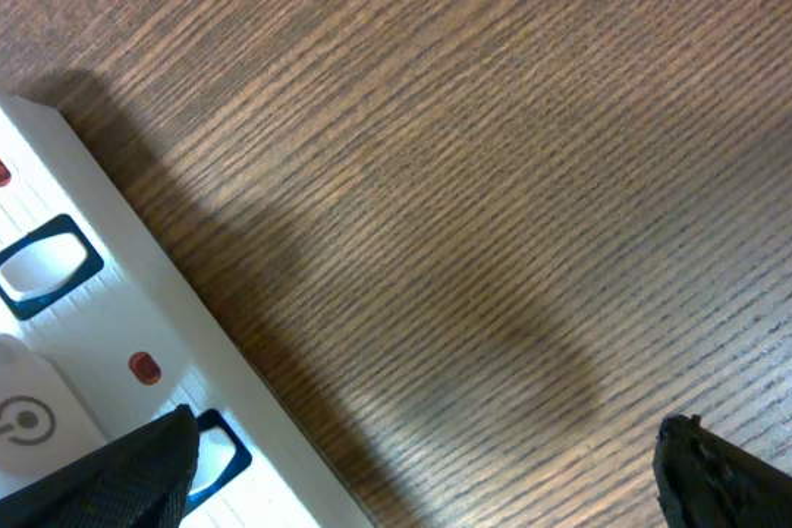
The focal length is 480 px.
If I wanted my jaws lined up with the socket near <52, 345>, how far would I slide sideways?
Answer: The lateral offset of the socket near <52, 345> from the gripper fingertips is 8.0 cm left.
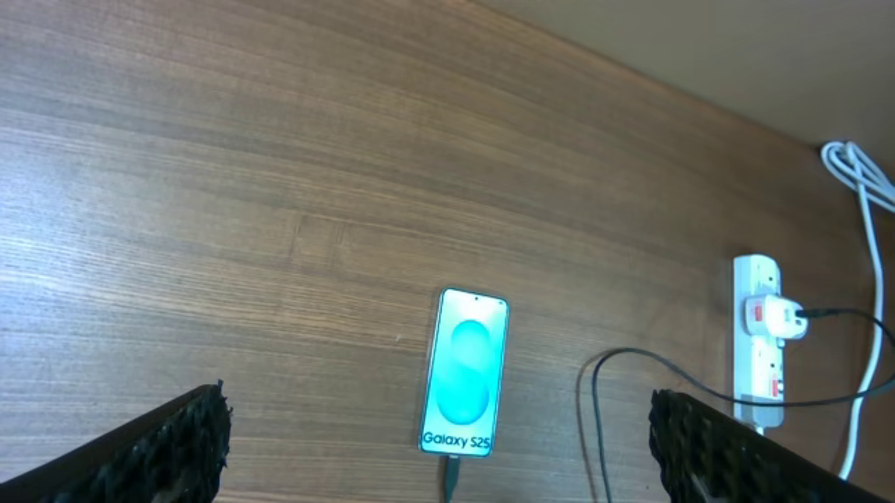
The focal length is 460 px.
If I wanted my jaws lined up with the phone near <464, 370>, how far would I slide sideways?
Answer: The lateral offset of the phone near <464, 370> from the gripper fingertips is 1.5 cm right.
